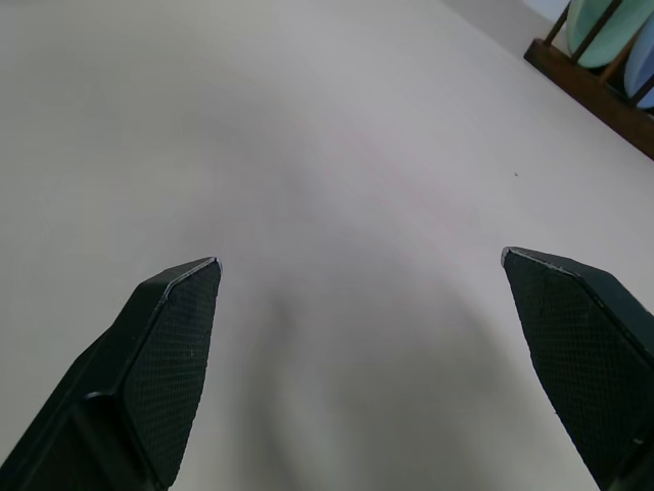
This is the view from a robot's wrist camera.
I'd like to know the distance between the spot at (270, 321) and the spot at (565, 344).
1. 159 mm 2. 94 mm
2.
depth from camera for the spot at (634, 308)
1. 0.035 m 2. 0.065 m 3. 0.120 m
2.
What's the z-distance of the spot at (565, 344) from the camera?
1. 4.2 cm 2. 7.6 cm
2.
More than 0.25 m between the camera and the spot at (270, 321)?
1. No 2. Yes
1.
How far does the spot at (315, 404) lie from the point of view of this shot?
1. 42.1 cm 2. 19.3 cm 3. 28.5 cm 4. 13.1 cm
4.
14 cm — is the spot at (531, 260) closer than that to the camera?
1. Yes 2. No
1.
